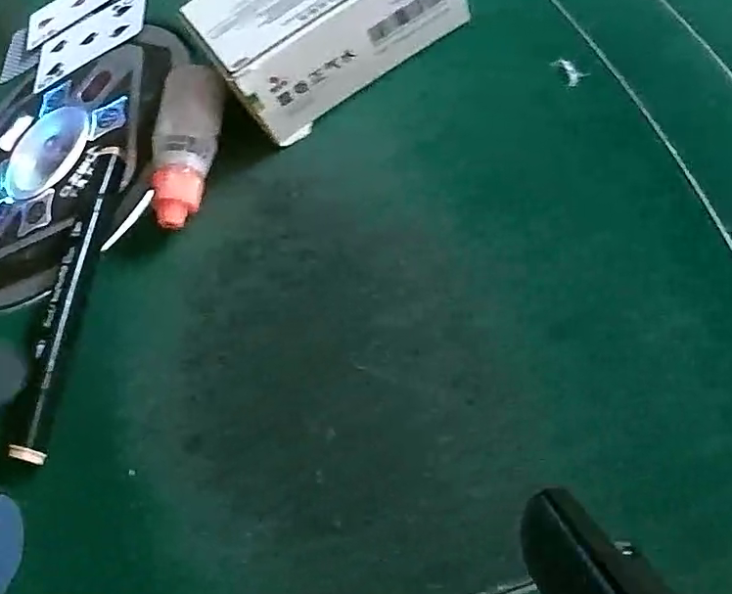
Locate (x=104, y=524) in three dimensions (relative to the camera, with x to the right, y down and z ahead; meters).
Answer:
(-0.095, 0.084, 0.197)

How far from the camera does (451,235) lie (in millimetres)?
205

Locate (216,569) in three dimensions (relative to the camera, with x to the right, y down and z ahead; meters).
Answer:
(-0.047, 0.089, 0.179)

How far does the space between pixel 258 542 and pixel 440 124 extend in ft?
0.54

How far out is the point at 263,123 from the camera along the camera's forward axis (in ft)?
0.75

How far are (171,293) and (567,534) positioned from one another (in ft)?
0.60

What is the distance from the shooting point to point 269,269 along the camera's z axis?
0.22 m

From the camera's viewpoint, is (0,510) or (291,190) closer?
(0,510)

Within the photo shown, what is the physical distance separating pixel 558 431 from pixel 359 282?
0.274 feet

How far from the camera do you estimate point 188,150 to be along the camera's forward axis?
0.23 meters

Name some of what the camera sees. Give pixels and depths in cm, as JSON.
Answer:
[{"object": "pen", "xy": [68, 309], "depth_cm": 22.9}]

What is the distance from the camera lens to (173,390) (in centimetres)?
21.1

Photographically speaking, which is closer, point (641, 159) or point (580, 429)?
point (580, 429)

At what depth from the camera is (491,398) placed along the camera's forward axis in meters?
0.18

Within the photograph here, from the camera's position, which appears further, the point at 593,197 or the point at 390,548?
the point at 593,197

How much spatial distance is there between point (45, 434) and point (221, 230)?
0.11 m

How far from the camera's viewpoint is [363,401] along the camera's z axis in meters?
0.19

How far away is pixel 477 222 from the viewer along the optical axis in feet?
0.67
